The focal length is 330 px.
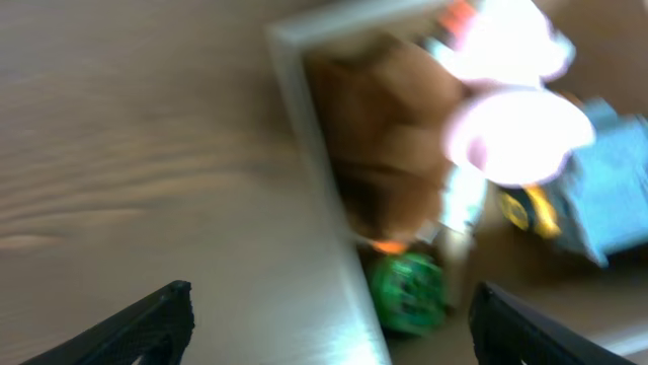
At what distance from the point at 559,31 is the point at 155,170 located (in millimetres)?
343

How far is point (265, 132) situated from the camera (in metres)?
0.261

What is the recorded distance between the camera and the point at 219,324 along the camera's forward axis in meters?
0.248

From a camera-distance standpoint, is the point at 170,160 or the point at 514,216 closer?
the point at 514,216

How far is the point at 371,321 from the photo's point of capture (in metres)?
0.245

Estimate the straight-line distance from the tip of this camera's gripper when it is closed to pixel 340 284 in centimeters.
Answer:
16.0

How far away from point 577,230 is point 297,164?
186 mm

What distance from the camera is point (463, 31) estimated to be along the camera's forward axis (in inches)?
6.95

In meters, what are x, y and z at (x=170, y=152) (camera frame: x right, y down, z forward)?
(-0.125, -0.024, 0.262)

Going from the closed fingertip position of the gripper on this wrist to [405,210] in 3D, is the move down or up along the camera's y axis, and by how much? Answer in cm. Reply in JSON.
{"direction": "up", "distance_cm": 1.9}

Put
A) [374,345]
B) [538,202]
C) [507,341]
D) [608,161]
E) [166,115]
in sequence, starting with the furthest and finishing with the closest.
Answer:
[166,115]
[374,345]
[538,202]
[608,161]
[507,341]

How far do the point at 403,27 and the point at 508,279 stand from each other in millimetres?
191

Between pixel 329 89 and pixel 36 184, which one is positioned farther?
pixel 36 184

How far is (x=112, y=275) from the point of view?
25.4 cm

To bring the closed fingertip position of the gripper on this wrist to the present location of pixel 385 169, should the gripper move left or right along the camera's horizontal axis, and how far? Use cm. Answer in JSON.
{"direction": "right", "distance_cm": 3.2}

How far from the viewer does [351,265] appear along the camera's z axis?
0.821ft

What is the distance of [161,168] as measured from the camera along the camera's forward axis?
26.1 cm

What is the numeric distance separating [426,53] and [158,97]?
0.213 m

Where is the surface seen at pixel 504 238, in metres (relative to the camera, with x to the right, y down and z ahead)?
(0.133, 0.041, 0.244)

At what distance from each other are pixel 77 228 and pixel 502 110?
1.012ft

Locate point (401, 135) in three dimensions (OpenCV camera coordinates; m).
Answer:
(0.037, -0.024, 0.163)

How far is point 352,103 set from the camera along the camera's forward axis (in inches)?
6.87

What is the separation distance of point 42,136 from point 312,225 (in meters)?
0.233

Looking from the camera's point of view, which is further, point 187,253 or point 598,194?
point 187,253

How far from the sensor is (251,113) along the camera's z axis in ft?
0.862

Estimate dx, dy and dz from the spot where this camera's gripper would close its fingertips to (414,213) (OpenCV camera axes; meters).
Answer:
(0.049, -0.017, 0.085)

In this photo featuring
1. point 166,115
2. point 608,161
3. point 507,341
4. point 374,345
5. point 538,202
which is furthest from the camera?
point 166,115
